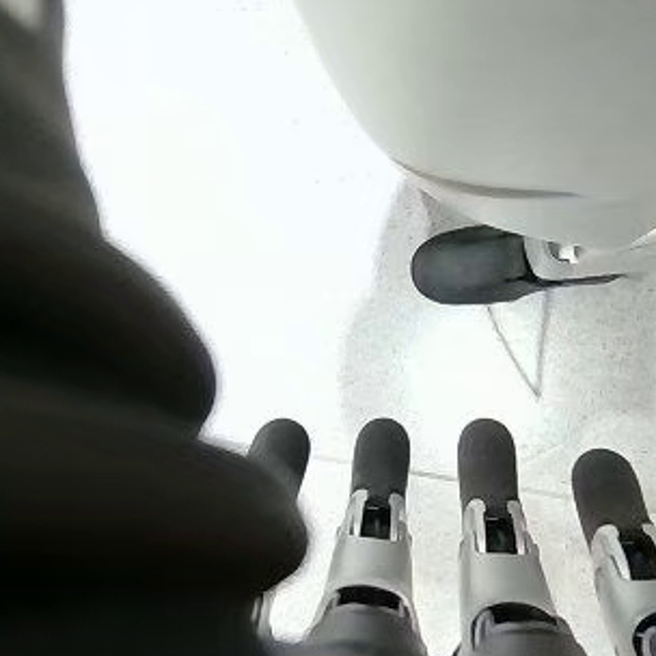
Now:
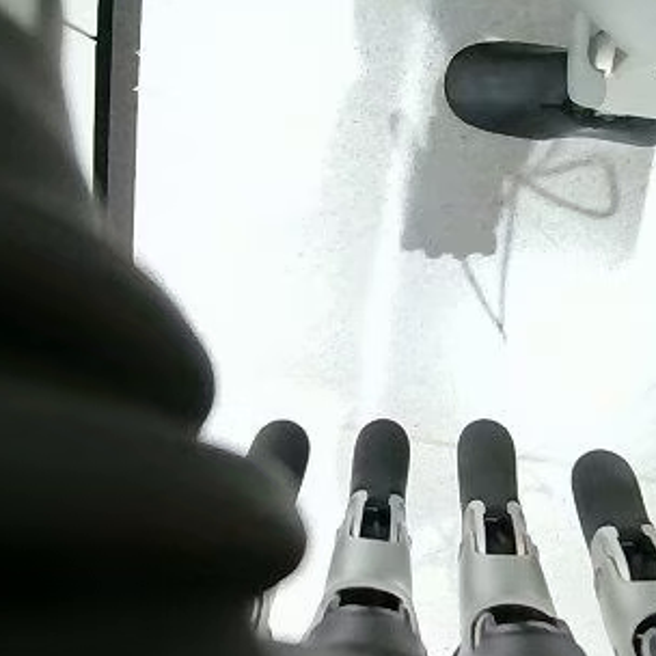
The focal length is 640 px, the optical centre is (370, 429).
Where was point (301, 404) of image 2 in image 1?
hidden
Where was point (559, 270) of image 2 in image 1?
[289, 290]
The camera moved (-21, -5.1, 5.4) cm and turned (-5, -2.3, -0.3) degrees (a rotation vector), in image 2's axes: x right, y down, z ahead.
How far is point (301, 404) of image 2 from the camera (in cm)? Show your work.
Same point in image 1: hidden, so can't triangulate
Estimated depth ≈ 61.0 cm
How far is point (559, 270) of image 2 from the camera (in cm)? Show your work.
Same point in image 1: (289, 290)
Lens distortion: small
Without the rotation = (289, 290) rotated by (5, 2.3, 0.3) degrees = (314, 231)
Shift in x = 314 - 559 = -245 px
Pixels from centre = 314 - 370 = -56 px
Depth = (focal length × move right - pixels from centre × move ahead) / shift = (640 × (-21) - (-56) × 5.4) / (-245) = (-13440 - (-302.4)) / (-245) = -13137.6 / (-245) = 53.6 cm
